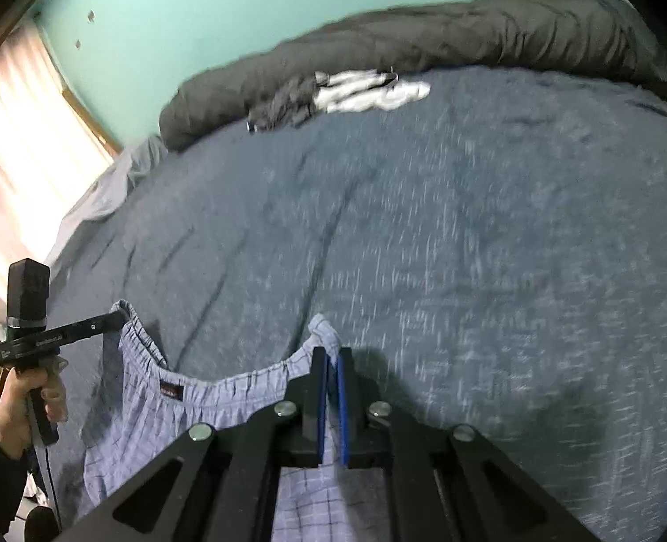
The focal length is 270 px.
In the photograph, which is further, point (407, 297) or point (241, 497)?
point (407, 297)

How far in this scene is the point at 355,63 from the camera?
49.9 cm

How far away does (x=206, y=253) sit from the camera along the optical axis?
0.307 m

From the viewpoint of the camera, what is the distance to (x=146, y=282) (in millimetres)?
335

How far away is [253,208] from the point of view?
1.079 ft

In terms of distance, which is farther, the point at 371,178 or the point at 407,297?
the point at 371,178

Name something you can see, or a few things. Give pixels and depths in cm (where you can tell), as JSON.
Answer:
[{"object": "shorts", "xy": [225, 394], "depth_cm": 16.0}, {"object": "curtained window", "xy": [22, 160]}]

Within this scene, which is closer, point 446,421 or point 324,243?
point 446,421

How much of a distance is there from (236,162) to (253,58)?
1.589 ft

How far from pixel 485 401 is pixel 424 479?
0.093 m

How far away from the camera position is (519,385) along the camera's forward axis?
0.372 feet

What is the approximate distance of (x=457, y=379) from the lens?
0.428ft

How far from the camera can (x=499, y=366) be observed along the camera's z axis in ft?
0.409

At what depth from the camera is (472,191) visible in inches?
8.31

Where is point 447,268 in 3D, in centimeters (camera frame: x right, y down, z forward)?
(7.7, -0.2, 17.5)

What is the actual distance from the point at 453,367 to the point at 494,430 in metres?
0.044

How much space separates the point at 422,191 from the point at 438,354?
0.151m

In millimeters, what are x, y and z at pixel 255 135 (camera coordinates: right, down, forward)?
(-174, -308, 548)
